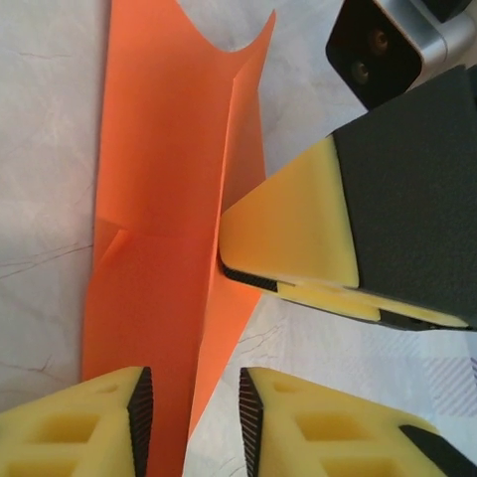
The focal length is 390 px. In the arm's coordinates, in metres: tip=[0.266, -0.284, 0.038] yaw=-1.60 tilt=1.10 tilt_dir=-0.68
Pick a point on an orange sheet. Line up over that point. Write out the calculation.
Orange sheet: pixel (181, 136)
Going straight down, the gripper lands at: (160, 386)
Offset right in the picture ≈ 0.004 m
Offset up in the picture ≈ 0.075 m
Picture right, in the arm's axes = (cos(yaw), sin(yaw)) = (cos(-1.60), sin(-1.60)) = (-0.029, -1.000)
Picture up, in the arm's axes = (-sin(yaw), cos(yaw)) = (1.000, -0.029)
Move = offset right × picture right + offset up × picture up = 0.004 × (-0.029, -1.000) + 0.075 × (1.000, -0.029) = (0.075, -0.006) m
Goal = tip + move = (0.266, -0.284) + (0.075, -0.006) = (0.341, -0.290) m
Length of the move = √(0.075² + (-0.006)²) = 0.075 m
Lined up before moving (within 0.02 m)? 0.075 ≥ 0.02, so no
